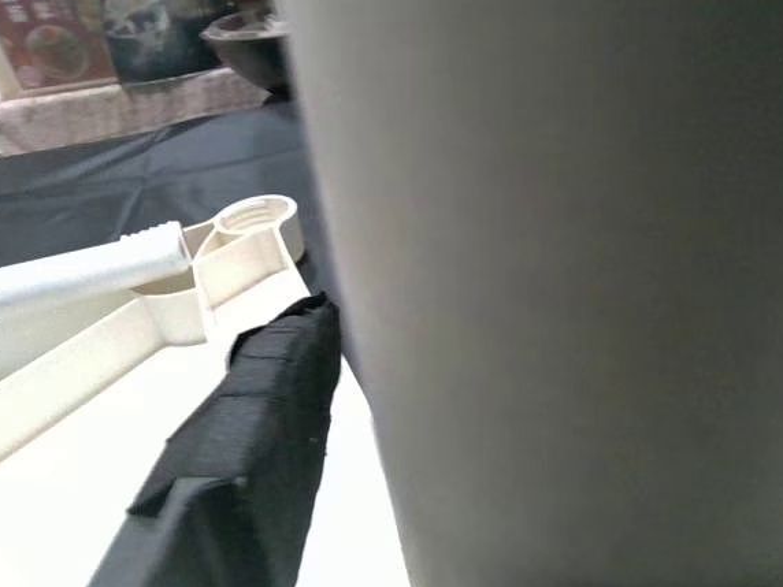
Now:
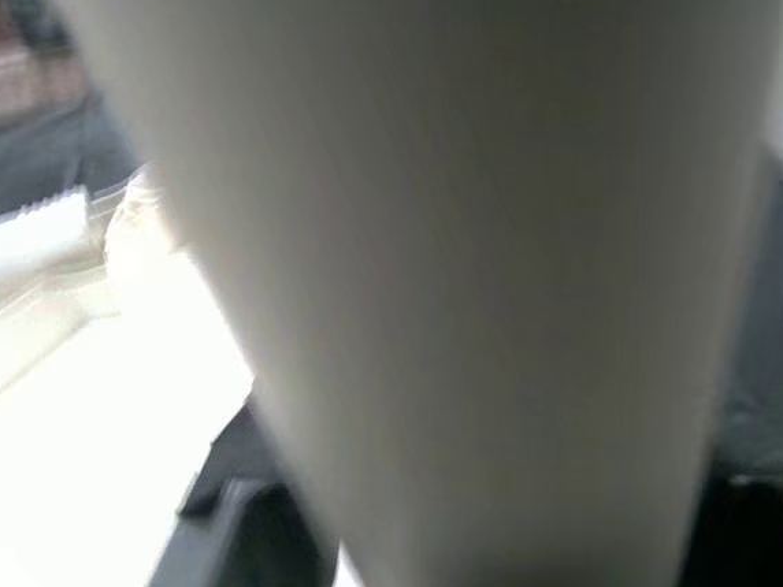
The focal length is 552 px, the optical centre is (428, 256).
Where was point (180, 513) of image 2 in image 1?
on the gripper
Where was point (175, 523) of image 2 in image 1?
on the gripper
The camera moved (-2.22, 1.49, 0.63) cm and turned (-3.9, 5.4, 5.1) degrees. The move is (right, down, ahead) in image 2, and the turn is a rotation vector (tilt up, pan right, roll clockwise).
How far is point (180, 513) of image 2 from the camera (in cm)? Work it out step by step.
Same point in image 1: it moves with the camera, so can't triangulate
Depth ≈ 5.9 cm
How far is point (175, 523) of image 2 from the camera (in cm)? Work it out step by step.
Same point in image 1: it moves with the camera, so can't triangulate
Depth ≈ 5.8 cm
